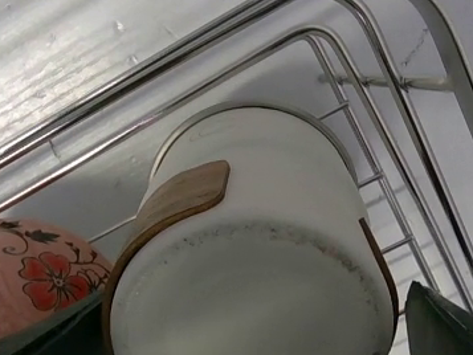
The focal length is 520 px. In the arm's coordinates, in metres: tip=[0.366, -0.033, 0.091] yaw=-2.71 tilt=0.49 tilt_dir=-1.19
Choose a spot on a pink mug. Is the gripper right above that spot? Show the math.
Pink mug: pixel (7, 274)
Spot straight below the gripper: (266, 297)
Error right in the image ≈ -0.081 m
Error up in the image ≈ 0.002 m
Image right, in the arm's axes = (cos(yaw), sin(yaw)) = (cos(-2.71), sin(-2.71)) = (-0.908, -0.418)
Image up, in the arm's axes = (-sin(yaw), cos(yaw)) = (0.418, -0.908)
Move = error right * image right + error up * image up = -0.081 * (-0.908, -0.418) + 0.002 * (0.418, -0.908) = (0.074, 0.032) m
Target = tip + move = (0.366, -0.033) + (0.074, 0.032) = (0.440, -0.001) m
Distance to move = sqrt(0.074^2 + 0.032^2) = 0.081 m
Lined up (within 0.02 m)? 0.081 >= 0.02, so no
